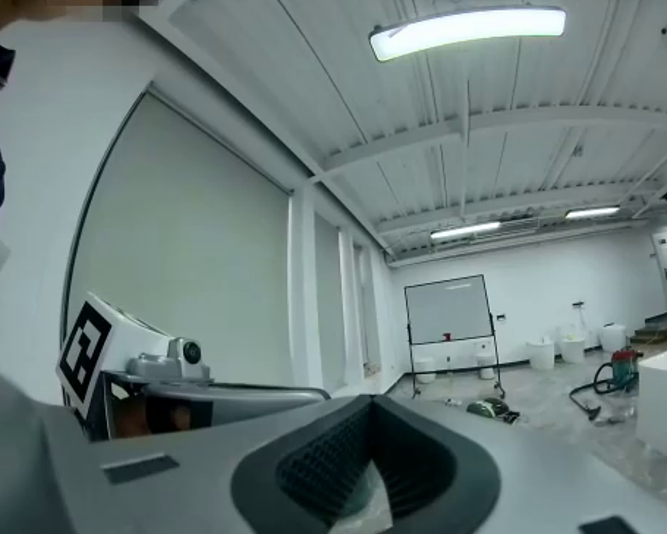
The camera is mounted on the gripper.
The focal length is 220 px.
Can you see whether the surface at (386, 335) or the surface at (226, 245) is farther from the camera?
the surface at (386, 335)
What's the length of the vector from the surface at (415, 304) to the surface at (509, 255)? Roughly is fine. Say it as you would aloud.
two hundred seventy centimetres
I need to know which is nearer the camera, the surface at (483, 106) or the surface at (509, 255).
the surface at (483, 106)
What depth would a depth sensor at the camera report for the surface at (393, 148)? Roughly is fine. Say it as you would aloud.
two hundred centimetres
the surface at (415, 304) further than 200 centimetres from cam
yes
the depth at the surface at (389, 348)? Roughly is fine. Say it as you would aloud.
three hundred eighty centimetres
